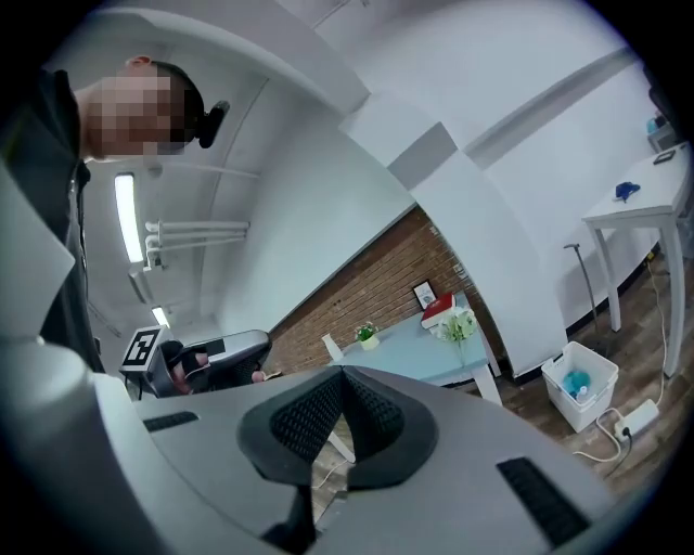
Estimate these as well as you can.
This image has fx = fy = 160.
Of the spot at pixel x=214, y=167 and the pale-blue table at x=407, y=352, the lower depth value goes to the pale-blue table at x=407, y=352.
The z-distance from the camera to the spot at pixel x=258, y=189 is 1.85 m.
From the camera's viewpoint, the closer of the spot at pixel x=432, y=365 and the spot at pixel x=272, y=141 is the spot at pixel x=432, y=365.
